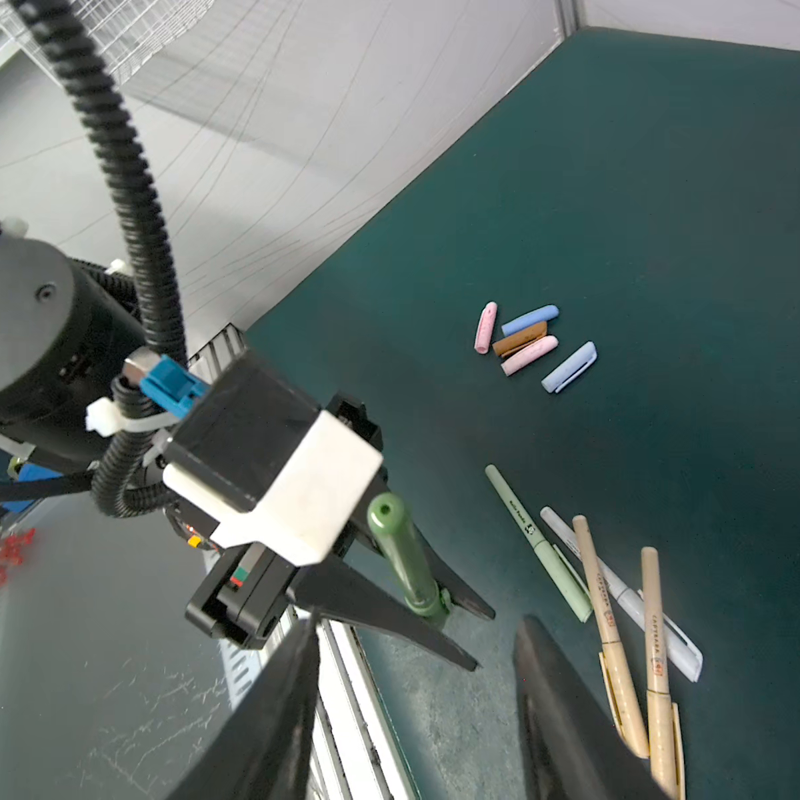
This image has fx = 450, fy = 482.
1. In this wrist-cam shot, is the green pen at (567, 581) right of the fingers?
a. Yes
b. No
a.
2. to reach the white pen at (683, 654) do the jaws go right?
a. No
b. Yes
b.
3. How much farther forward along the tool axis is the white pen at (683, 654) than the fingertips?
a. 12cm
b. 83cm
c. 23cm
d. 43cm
a.
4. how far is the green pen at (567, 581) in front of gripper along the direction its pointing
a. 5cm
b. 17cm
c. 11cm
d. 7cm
b.
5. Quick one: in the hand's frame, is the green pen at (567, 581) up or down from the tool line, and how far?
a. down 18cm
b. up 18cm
a.
